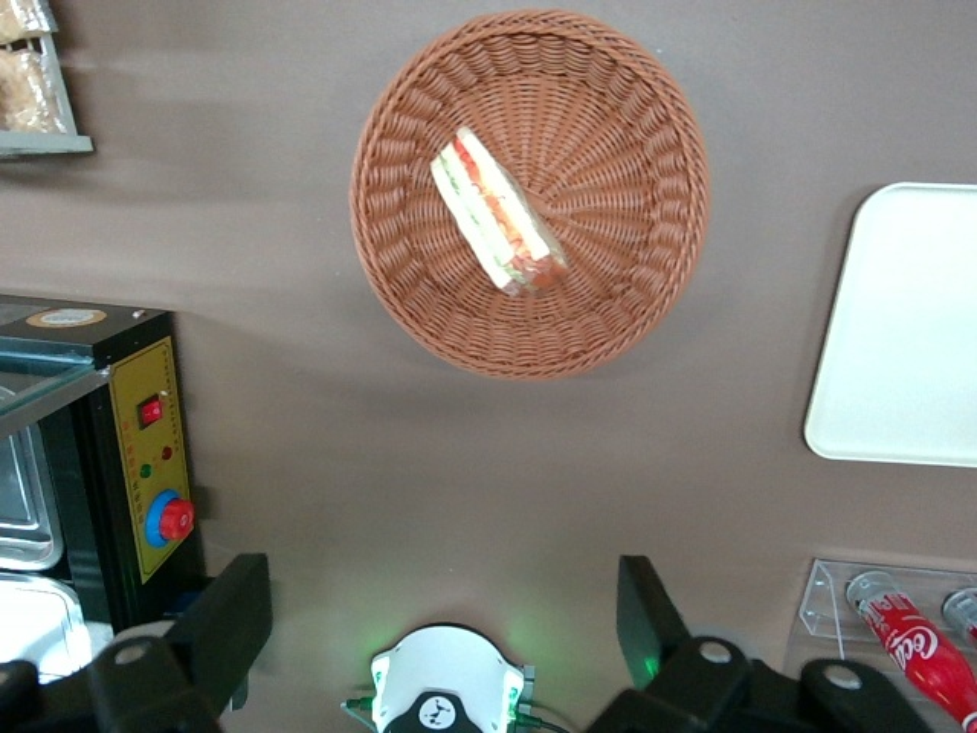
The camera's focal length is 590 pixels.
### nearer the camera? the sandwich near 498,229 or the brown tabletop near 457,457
the sandwich

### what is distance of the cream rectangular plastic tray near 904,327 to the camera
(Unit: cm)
around 54.9 centimeters

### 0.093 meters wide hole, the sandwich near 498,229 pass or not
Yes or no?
yes

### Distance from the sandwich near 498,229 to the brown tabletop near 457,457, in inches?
around 11.0 inches

